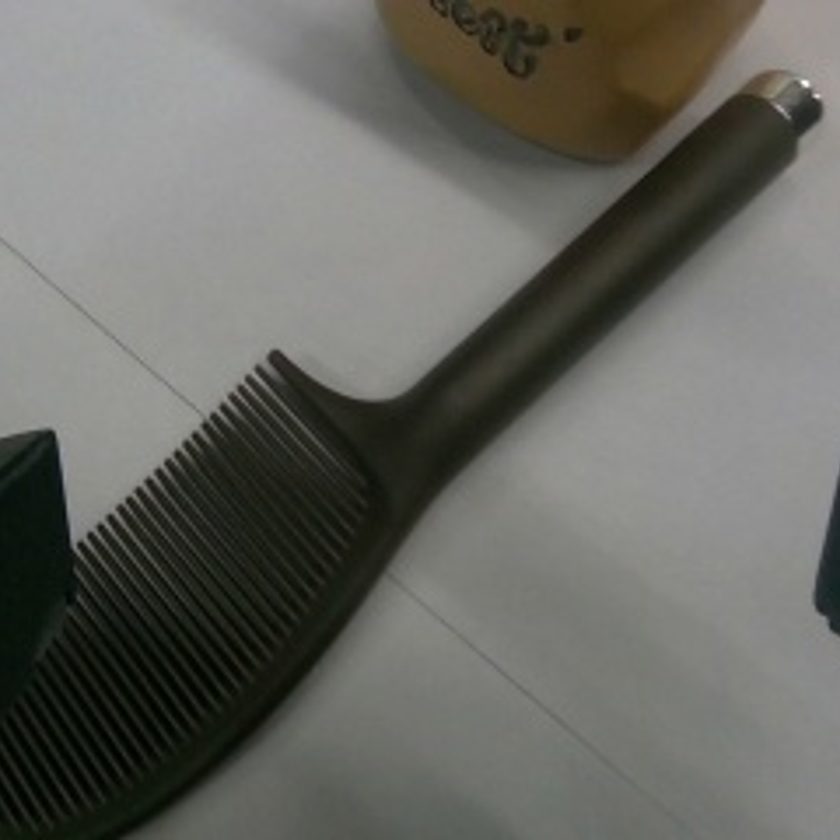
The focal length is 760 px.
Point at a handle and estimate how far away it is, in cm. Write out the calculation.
Pixel: (498, 372)
Edges: (407, 453), (807, 86)
Size in the image = √((807 − 407)² + (453 − 86)²) = 543 px
Real size ≈ 10.9 cm
Distance = focal length × real size / size in the image = 760 × 10.9 / 543 = 15.3 cm
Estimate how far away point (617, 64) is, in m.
0.137
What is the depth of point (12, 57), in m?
0.191
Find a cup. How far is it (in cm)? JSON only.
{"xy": [579, 71], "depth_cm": 14.0}
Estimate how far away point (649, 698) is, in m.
0.141
